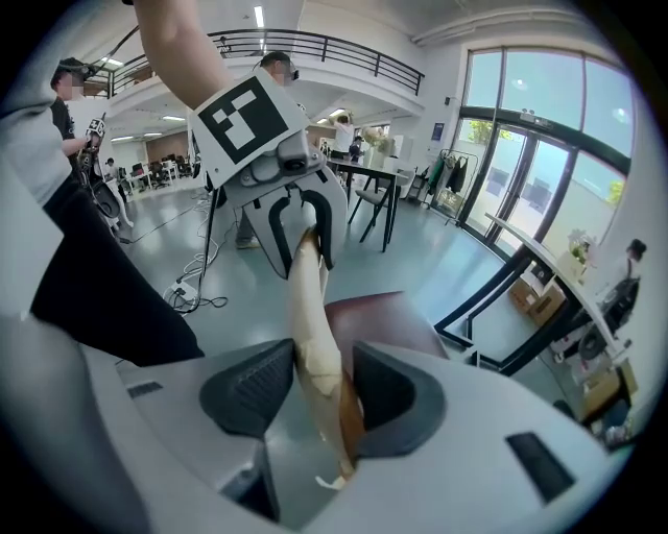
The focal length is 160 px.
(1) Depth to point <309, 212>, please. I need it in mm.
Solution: It's 2094 mm away.
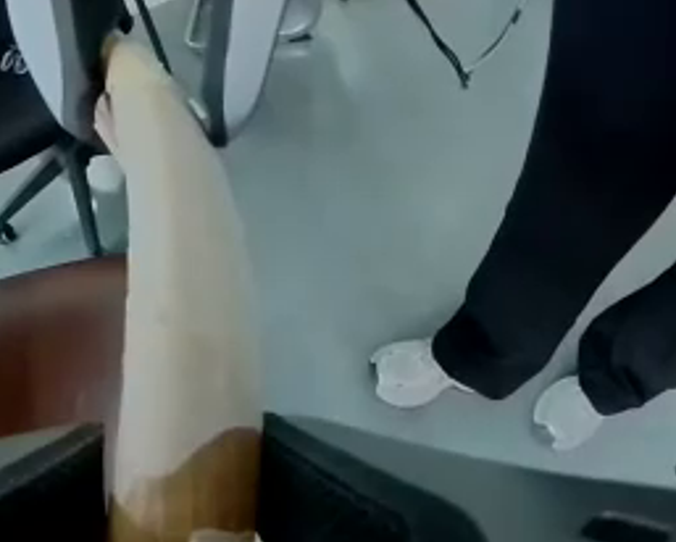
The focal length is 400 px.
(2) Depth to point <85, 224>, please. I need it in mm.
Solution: It's 782 mm away.
